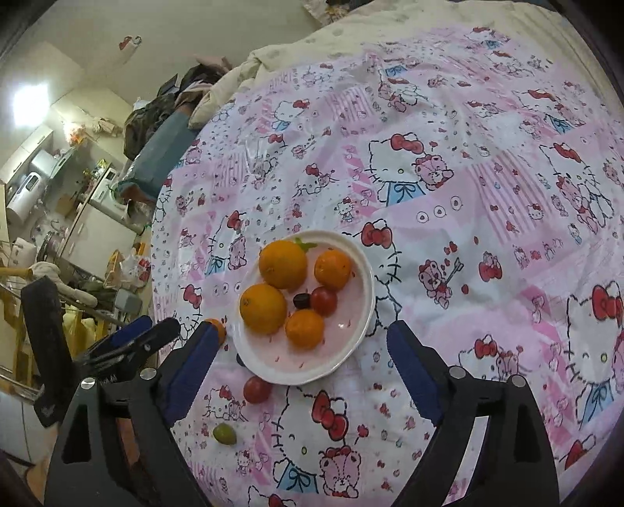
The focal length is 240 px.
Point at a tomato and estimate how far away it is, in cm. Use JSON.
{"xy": [323, 300], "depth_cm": 26.5}
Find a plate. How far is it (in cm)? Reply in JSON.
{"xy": [272, 358], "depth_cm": 27.9}
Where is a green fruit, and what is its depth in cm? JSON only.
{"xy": [224, 433], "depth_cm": 24.4}
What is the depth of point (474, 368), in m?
0.160
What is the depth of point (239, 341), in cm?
29.8
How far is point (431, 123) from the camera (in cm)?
28.5
